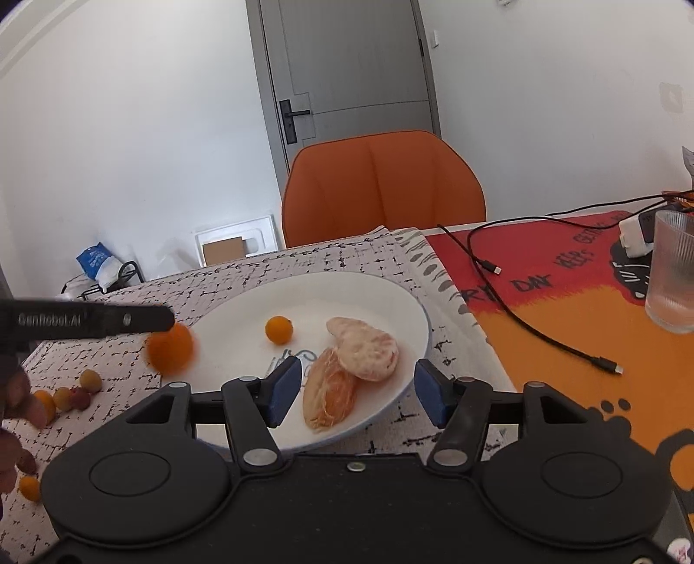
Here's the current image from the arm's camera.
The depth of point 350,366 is 0.205 m.
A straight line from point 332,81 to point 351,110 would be 0.187 m long.
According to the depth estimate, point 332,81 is 1.399 m from the camera.
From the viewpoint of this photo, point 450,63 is 1.166 m away.
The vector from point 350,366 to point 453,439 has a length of 0.145 m.
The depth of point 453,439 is 0.063 m.
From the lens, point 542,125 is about 0.743 m away.
